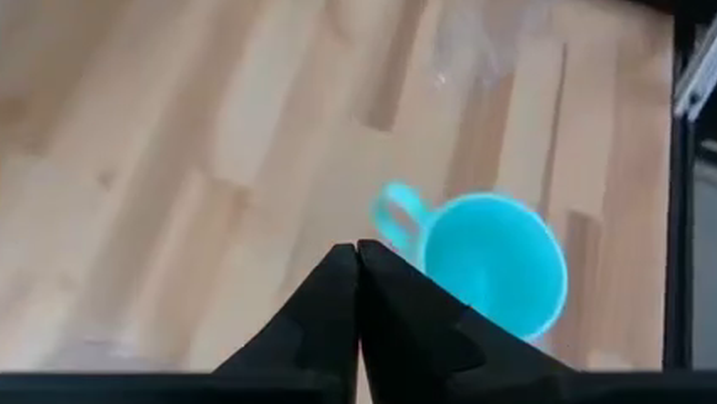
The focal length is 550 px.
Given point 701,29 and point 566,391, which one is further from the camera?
point 701,29

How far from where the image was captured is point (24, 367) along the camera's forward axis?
330 millimetres

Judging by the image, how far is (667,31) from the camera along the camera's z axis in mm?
531

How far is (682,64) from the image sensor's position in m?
0.519

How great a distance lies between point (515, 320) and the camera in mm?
335

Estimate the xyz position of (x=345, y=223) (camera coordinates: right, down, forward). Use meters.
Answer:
(-0.011, 0.015, 0.406)

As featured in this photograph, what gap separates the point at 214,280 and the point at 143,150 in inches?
4.40

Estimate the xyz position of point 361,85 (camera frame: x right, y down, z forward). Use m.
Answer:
(0.001, -0.097, 0.448)

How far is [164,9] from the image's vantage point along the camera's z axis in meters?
0.434

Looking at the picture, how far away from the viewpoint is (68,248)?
35.7cm

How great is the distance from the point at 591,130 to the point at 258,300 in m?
0.311

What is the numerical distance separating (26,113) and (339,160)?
23.9cm

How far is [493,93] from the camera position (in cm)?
47.1

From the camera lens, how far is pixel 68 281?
0.351 meters

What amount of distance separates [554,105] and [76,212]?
1.287ft

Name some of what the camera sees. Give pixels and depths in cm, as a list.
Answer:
- cyan mug [493,261]: 36.2 cm

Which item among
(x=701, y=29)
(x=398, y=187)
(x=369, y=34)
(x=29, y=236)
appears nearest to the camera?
(x=29, y=236)

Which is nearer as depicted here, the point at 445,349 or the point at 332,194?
the point at 445,349
